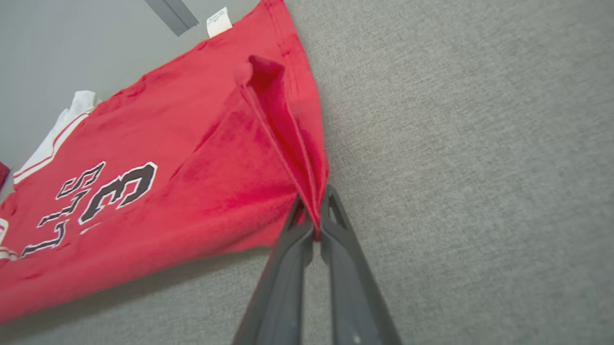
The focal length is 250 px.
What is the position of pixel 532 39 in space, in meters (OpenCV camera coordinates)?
(0.124, -0.073, 0.130)

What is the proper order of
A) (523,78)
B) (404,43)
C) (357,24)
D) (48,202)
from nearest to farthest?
1. (523,78)
2. (404,43)
3. (357,24)
4. (48,202)

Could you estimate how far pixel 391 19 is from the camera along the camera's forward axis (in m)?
0.174

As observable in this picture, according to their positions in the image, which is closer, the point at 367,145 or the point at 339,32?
the point at 367,145

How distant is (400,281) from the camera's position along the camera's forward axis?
111 mm

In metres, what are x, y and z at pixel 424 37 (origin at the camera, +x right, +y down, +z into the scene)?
(0.076, -0.087, 0.157)

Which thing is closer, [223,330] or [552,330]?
[552,330]

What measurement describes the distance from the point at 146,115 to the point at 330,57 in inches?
6.97

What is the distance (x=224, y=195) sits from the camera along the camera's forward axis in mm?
146

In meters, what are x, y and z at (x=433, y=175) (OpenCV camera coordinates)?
(0.062, 0.002, 0.121)

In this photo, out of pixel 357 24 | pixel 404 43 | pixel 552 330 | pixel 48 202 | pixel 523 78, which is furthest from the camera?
pixel 48 202

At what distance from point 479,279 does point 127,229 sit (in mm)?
201

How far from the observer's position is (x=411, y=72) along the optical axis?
0.488ft

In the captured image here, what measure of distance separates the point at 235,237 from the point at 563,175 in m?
0.158

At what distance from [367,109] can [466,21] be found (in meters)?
0.085

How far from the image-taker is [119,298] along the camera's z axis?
165mm

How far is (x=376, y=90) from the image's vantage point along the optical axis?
152 mm

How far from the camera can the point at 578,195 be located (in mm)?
98

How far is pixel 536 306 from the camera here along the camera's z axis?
0.301ft

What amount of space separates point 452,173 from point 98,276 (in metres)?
0.209

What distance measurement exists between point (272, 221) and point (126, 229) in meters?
0.106

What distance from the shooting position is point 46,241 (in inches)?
7.91

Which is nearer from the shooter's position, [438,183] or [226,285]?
[438,183]
